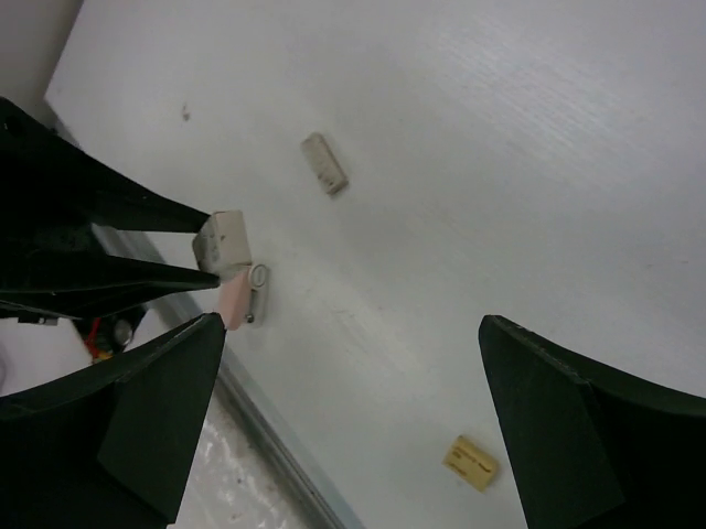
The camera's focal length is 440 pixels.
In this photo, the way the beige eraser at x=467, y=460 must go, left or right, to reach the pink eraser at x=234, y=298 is left.
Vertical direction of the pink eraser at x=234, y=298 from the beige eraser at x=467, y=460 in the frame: up
